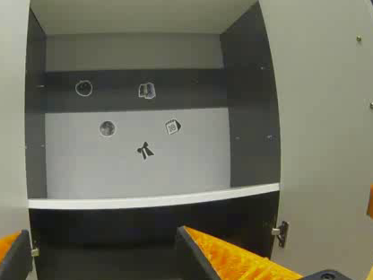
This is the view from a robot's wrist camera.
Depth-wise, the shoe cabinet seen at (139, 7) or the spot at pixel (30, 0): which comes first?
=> The spot at pixel (30, 0)
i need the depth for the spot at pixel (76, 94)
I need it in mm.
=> 642 millimeters
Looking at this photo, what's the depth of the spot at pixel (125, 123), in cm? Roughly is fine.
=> 68 centimeters
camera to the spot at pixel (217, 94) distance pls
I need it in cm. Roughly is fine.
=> 75 centimeters
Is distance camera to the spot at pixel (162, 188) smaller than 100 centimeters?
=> Yes
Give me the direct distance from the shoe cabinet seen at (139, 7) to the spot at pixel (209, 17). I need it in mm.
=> 175 millimeters
